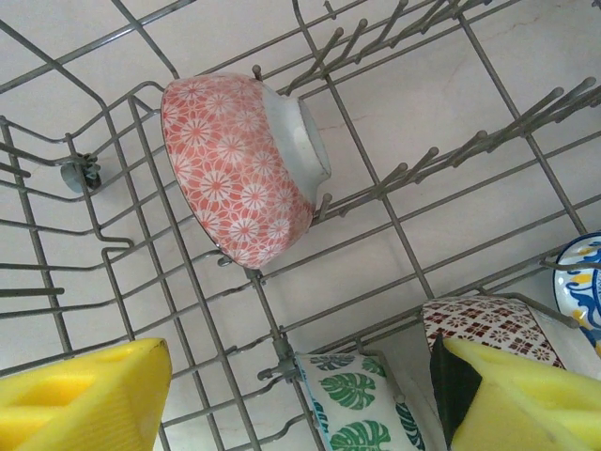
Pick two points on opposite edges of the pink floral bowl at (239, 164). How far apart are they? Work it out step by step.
Actual span ~ 9.9 cm
Edge pixels: (212, 73), (287, 248)
Span in pixels = sqrt((287 - 212)**2 + (248 - 73)**2) = 190 px
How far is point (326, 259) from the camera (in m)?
0.286
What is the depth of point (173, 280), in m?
0.307
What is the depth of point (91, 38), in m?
0.359
